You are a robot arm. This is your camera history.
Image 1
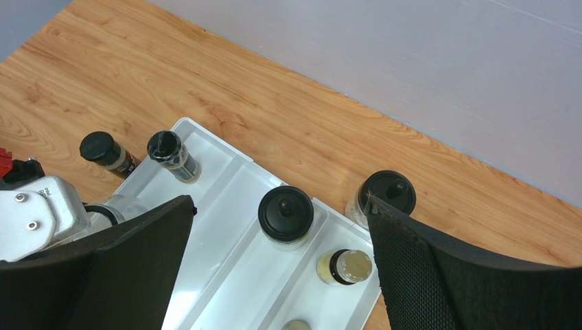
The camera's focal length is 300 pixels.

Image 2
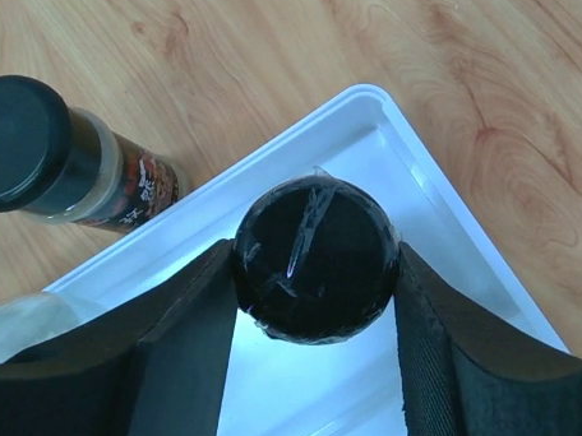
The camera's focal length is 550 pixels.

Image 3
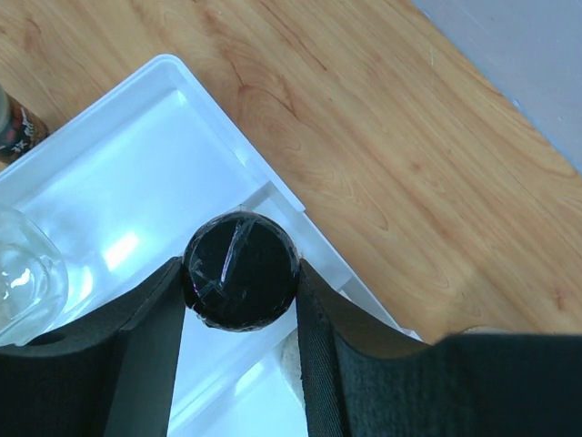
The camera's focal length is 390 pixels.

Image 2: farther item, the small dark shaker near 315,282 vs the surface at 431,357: the small dark shaker near 315,282
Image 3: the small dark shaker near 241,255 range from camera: 13.2 cm
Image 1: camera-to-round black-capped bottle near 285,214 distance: 32.0 cm
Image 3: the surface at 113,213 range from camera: 25.9 cm
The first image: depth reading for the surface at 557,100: 32.6 cm
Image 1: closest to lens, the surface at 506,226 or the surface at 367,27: the surface at 367,27
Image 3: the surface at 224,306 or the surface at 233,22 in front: the surface at 224,306
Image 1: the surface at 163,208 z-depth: 12.1 cm
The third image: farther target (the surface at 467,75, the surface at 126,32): the surface at 467,75
